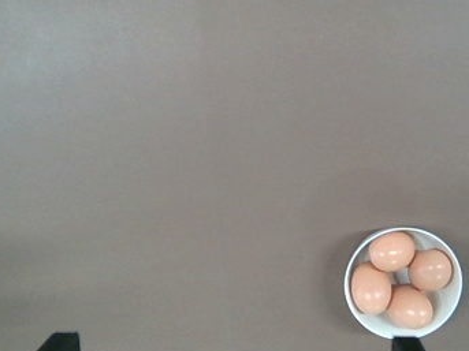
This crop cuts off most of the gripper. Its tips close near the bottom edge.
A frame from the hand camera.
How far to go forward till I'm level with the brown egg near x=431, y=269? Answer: Still 14.1 in.
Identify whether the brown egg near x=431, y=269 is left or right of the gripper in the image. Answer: I'd say right.
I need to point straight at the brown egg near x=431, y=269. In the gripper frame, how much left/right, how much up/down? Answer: Go 6.8 in to the right and 3.9 in down.
